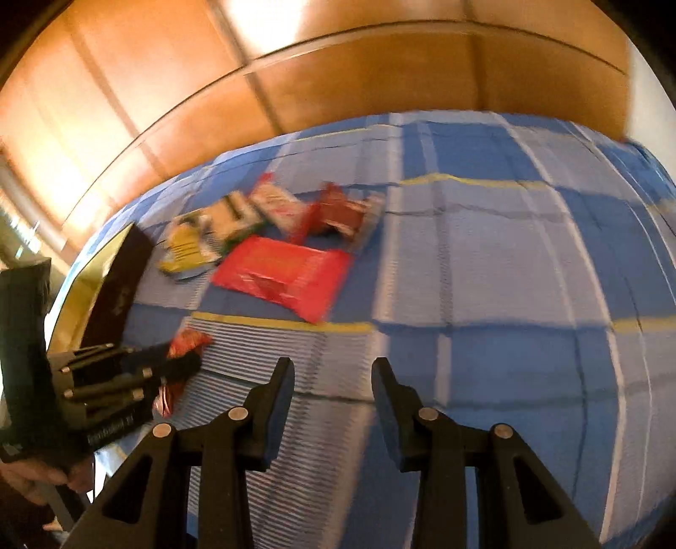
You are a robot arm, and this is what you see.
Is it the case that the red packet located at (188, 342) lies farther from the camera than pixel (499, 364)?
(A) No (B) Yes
(B)

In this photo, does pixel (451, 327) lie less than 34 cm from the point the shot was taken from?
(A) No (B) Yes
(B)

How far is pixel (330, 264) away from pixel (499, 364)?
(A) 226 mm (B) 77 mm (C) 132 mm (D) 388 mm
(C)

